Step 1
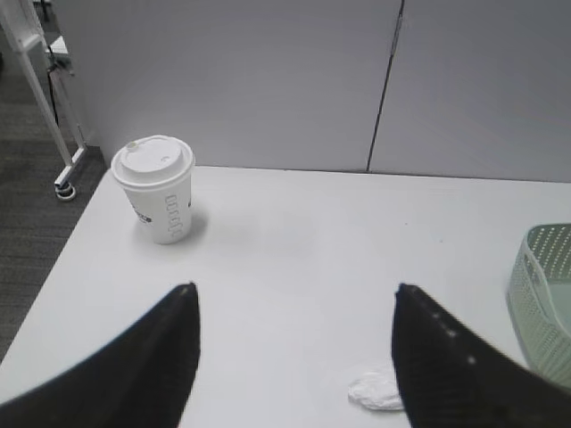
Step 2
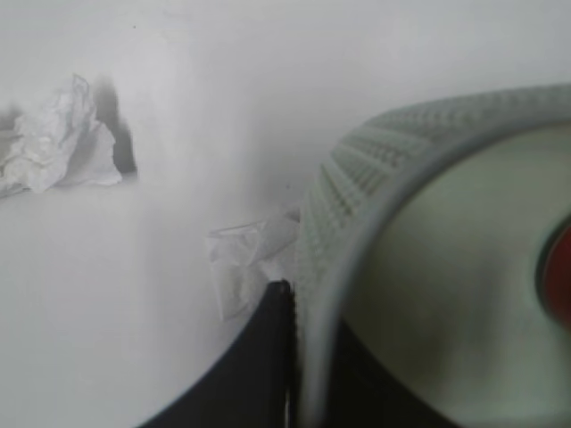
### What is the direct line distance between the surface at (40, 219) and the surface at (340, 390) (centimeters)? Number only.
16.9

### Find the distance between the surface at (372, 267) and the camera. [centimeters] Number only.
15.5

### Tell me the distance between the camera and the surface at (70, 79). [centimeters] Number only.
16.4

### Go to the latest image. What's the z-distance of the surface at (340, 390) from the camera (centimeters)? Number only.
7.1

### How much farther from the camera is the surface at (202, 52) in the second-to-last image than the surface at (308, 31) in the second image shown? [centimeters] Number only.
33.9

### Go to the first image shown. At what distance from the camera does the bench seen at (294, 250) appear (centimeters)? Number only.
53.5

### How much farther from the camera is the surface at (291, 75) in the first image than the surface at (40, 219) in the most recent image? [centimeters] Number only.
35.5

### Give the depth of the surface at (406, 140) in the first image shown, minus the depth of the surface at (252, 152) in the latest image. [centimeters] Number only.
41.2

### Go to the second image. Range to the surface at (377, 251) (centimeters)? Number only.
15.4

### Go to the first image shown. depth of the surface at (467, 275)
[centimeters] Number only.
52.2

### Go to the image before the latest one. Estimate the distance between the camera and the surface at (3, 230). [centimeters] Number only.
134.1

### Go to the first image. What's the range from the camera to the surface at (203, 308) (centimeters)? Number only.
47.5

